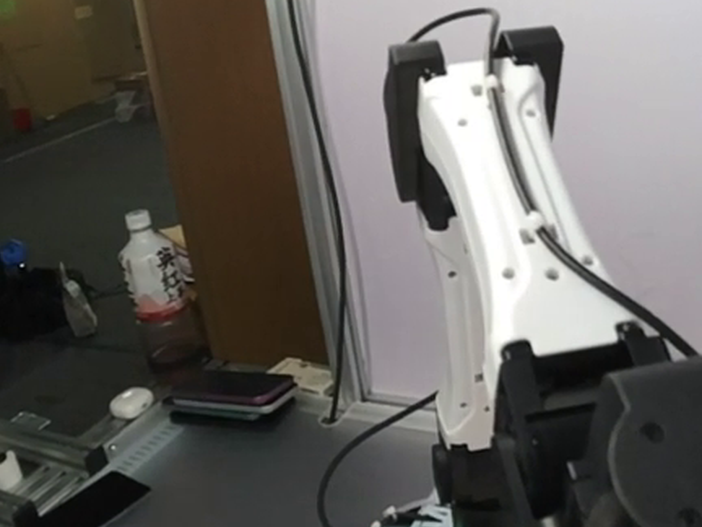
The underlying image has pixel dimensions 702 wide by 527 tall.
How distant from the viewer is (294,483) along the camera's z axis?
83.2 centimetres

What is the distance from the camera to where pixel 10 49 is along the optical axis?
598.0 cm

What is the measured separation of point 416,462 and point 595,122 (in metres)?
0.38

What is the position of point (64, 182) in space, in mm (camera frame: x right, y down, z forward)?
(-1914, -542, 5406)

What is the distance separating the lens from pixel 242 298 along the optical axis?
187.9 cm

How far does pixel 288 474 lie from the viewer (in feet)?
2.79

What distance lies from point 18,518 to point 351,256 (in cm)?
45.1

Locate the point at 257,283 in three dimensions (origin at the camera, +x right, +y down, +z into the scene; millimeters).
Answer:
(-209, 45, 1851)

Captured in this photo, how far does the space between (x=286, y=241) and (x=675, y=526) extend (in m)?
1.61

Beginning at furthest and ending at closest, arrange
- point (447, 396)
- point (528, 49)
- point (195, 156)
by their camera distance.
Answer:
1. point (195, 156)
2. point (447, 396)
3. point (528, 49)

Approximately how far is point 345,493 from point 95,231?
3729 millimetres

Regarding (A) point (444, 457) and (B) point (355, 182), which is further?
(B) point (355, 182)

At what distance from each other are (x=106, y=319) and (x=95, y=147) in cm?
297.4

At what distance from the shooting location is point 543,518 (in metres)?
0.28

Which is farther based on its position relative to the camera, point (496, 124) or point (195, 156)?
point (195, 156)

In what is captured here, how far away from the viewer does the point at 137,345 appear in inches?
124.71

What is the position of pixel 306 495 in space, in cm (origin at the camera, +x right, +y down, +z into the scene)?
(-4.6, 23.2, 81.2)

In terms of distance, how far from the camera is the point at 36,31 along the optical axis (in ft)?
19.89

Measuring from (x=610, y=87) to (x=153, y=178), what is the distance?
185.49 inches

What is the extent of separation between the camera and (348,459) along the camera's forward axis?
864mm

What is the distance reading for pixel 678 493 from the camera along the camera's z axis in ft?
0.61

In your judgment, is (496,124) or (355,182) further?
(355,182)

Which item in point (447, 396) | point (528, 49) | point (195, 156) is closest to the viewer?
point (528, 49)
